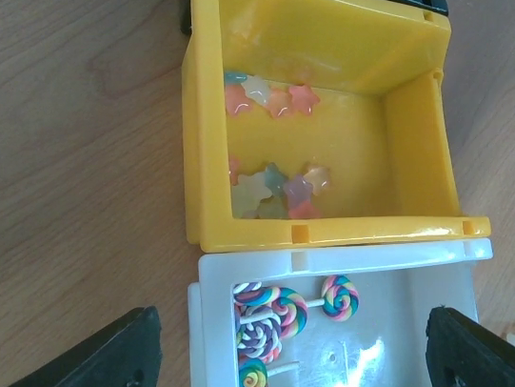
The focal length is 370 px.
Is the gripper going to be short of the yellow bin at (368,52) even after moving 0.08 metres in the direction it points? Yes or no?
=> yes
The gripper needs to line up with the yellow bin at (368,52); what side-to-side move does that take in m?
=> 0.042 right
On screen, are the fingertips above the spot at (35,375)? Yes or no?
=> yes
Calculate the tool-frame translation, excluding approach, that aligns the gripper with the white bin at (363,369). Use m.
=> 0.041 right / 0.115 down
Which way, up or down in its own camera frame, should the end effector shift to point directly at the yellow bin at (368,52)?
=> up
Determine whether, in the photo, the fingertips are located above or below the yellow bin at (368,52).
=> below
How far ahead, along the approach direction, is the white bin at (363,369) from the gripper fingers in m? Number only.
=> 0.087
